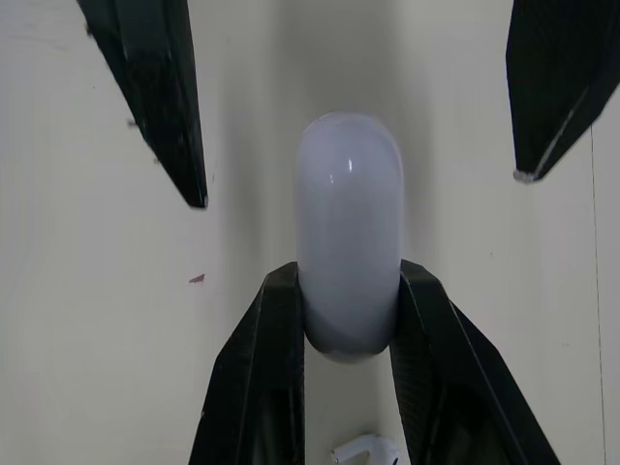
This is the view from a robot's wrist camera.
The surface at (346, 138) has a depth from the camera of 71 millimeters.
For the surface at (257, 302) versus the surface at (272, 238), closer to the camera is the surface at (257, 302).
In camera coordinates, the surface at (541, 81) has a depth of 80 millimeters.
